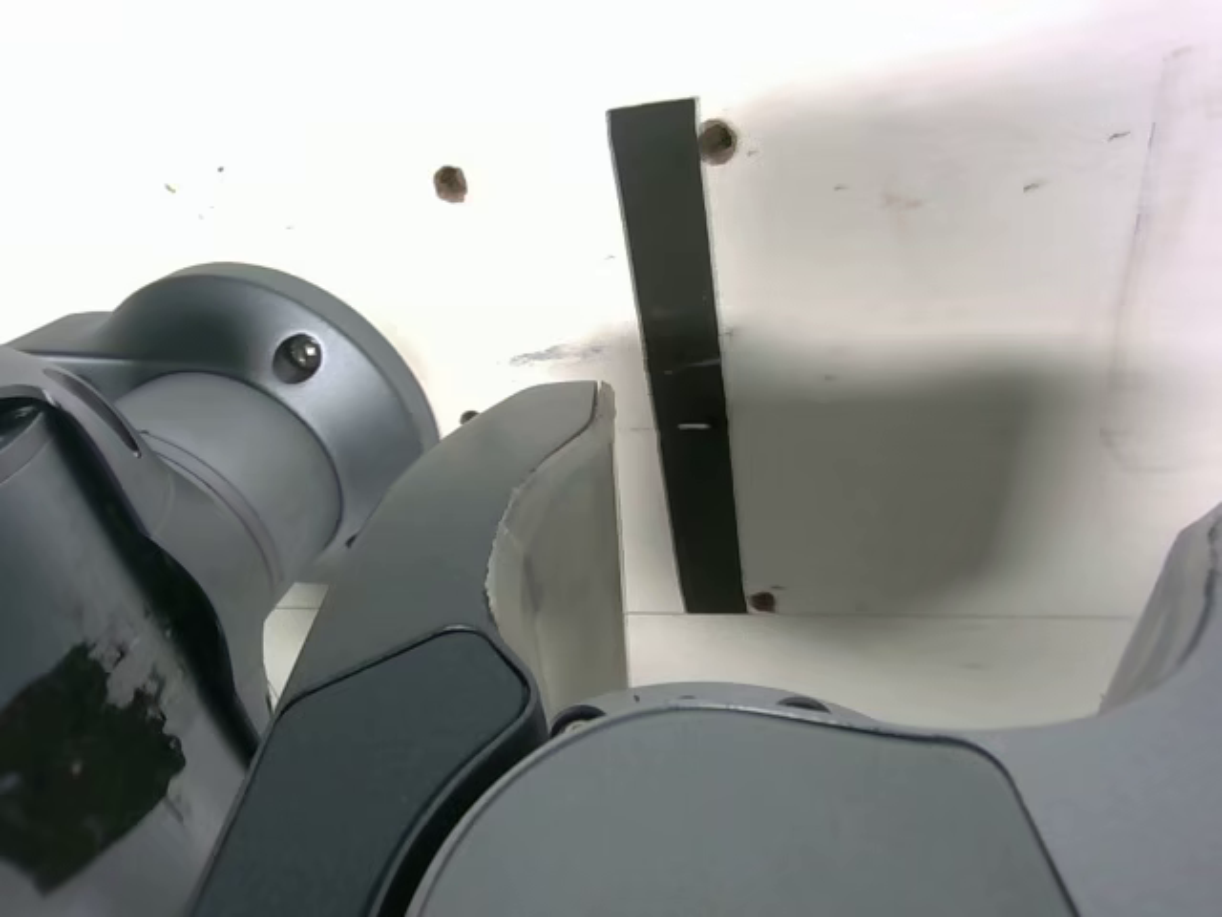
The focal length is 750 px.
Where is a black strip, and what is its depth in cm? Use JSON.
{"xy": [678, 362], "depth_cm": 19.5}
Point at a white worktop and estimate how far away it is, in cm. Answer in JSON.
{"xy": [955, 251], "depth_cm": 16.8}
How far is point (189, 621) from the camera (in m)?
0.157
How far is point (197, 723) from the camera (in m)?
0.157
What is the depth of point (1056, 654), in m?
0.223
